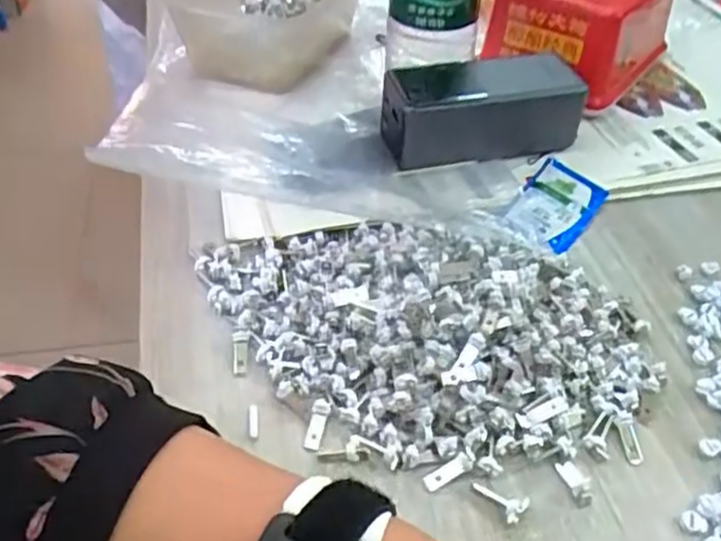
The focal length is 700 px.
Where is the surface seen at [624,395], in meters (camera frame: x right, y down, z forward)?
(0.126, 0.060, 0.337)

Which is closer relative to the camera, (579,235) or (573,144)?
(579,235)

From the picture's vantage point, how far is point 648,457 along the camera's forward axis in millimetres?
324

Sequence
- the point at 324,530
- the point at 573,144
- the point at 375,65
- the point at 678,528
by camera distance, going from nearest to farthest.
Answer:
the point at 324,530, the point at 678,528, the point at 573,144, the point at 375,65

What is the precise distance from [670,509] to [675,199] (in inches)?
8.47

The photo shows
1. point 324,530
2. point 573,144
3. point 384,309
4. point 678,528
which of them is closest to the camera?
point 324,530

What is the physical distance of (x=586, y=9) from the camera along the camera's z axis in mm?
463

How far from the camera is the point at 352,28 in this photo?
56.7 centimetres

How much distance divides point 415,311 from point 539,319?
6.4 centimetres

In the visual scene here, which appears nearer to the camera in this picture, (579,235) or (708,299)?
(708,299)

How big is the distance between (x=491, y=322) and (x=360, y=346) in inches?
2.54

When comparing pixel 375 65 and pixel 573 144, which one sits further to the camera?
pixel 375 65

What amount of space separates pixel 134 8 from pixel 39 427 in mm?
867

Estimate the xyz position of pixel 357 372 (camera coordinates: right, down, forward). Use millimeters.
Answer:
(-1, 49, 339)

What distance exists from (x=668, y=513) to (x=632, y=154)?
0.820 ft

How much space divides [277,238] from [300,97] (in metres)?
0.139

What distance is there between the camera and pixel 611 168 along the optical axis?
45.7 centimetres

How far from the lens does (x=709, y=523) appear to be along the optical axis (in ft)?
0.973

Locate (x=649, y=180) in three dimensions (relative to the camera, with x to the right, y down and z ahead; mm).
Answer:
(190, -59, 454)

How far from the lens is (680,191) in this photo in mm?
450

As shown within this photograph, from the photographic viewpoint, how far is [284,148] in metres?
0.411

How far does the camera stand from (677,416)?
33.7 centimetres

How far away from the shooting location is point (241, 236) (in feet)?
1.336
